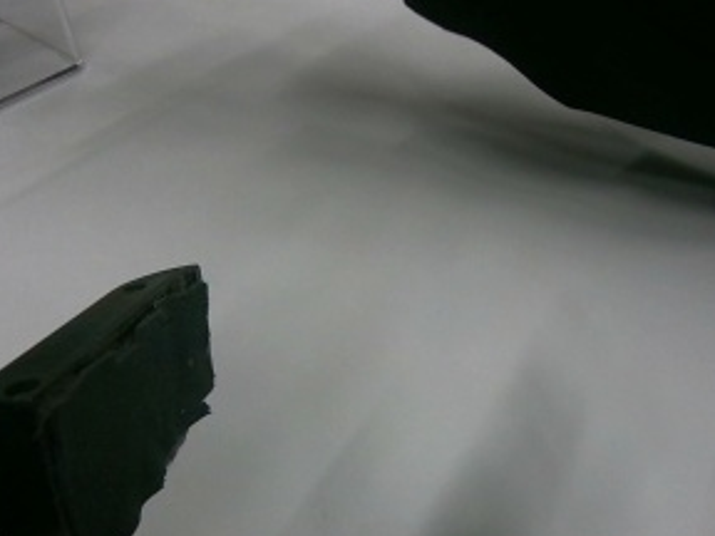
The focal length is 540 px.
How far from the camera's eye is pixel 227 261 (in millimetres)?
174

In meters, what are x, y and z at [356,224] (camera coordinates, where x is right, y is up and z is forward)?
(0.000, 0.015, 0.189)

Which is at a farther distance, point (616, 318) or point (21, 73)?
point (21, 73)

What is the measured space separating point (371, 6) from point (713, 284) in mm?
219

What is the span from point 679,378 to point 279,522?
0.125 meters

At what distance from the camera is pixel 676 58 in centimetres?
16.3

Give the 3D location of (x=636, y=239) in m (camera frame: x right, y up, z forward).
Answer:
(0.107, 0.011, 0.195)

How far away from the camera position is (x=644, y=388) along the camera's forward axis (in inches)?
6.11

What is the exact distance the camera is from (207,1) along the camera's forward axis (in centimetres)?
27.5

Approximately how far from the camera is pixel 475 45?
0.905 feet

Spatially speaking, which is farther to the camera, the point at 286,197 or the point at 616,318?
the point at 286,197

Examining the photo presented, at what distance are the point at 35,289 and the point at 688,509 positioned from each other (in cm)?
19.0

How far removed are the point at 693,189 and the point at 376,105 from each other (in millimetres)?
143

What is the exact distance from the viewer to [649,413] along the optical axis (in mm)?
150

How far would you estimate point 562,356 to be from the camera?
6.31 inches

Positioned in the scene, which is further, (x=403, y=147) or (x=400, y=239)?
(x=403, y=147)

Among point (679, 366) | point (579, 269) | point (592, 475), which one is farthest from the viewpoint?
point (579, 269)

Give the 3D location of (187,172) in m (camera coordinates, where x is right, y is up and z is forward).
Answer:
(-0.059, 0.034, 0.198)

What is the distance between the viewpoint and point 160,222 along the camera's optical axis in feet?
0.599

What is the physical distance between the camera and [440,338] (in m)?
0.162

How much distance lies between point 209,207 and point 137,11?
0.135 m

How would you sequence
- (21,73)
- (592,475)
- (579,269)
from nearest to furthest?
(592,475) < (579,269) < (21,73)

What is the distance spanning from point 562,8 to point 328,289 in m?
0.118
